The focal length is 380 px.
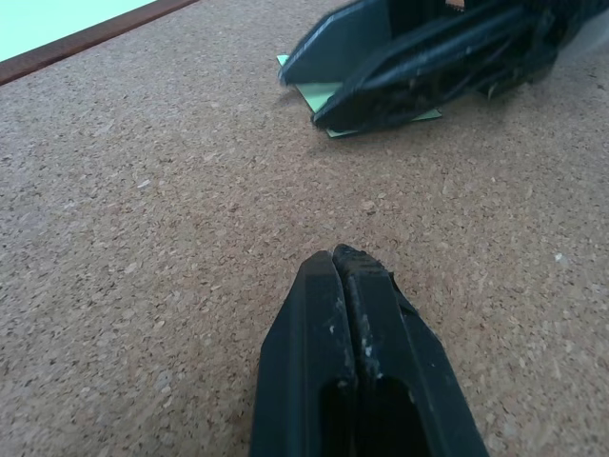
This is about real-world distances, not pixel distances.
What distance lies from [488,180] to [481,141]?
23 mm

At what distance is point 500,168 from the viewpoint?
5.30 inches

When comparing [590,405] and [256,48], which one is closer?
[590,405]

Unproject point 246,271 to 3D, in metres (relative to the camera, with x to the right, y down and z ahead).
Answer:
(-0.016, 0.012, 0.106)

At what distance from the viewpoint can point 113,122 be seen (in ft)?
0.509

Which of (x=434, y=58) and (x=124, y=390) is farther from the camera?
(x=434, y=58)

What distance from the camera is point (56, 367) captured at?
8.9 centimetres

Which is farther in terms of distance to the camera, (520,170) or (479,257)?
(520,170)

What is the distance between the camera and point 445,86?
128 millimetres

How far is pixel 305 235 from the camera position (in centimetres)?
11.5

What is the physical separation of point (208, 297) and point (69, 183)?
0.072 meters

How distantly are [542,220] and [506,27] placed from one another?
0.199 feet

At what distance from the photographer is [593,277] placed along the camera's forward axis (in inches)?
4.08

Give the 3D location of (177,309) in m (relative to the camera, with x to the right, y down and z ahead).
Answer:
(-0.033, 0.021, 0.099)

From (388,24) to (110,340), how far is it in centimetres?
14.5

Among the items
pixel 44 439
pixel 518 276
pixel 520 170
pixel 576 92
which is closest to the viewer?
pixel 44 439

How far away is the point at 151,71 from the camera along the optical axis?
184 mm

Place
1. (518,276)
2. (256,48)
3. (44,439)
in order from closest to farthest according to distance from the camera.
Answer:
(44,439), (518,276), (256,48)

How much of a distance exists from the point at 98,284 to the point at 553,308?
122 mm

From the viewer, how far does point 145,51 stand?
199 mm

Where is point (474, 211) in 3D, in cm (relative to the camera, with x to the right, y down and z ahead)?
(5.4, -0.6, 12.1)

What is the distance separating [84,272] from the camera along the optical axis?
0.106 meters

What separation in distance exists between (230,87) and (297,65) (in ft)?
0.128
